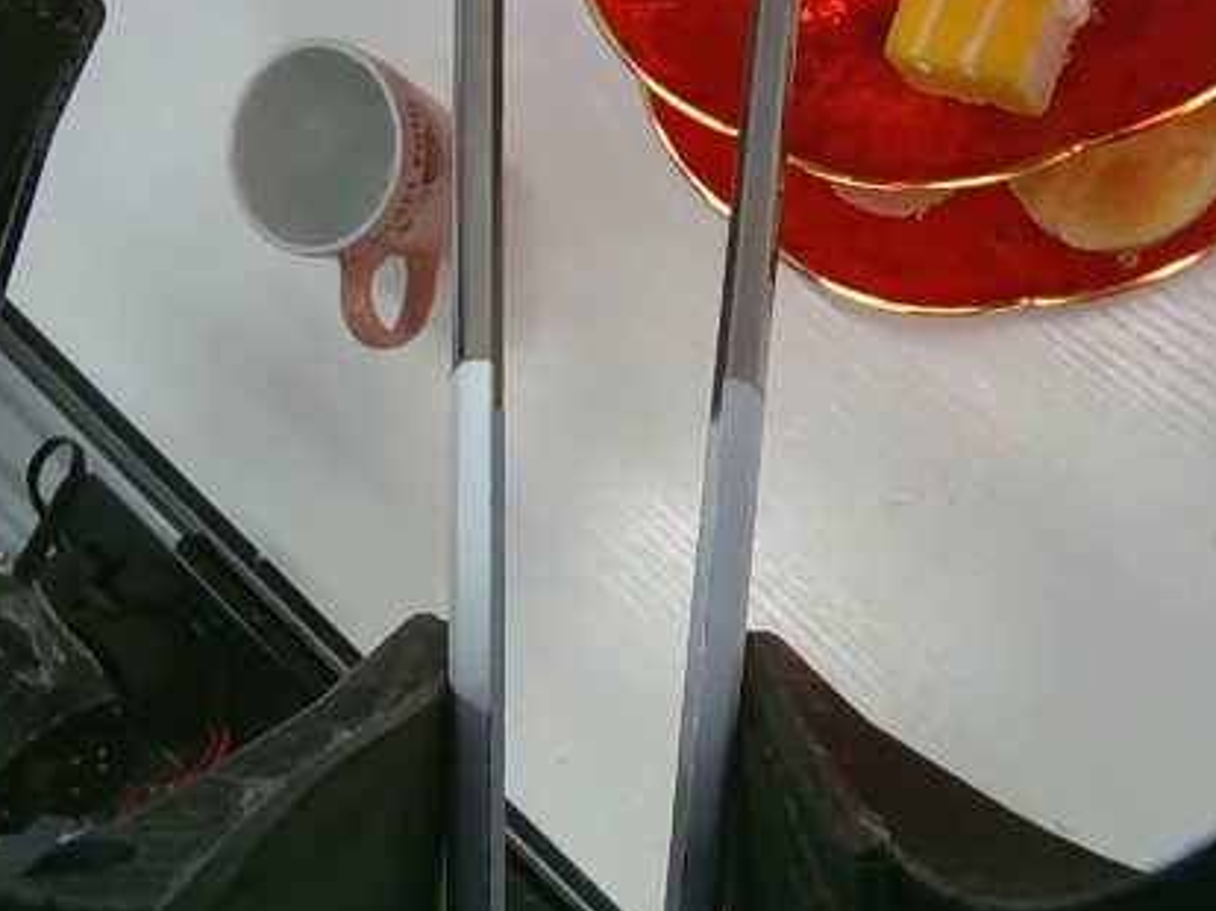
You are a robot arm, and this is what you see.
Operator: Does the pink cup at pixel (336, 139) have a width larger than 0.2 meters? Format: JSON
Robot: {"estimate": false}
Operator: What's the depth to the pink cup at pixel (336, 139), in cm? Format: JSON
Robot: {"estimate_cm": 40.5}
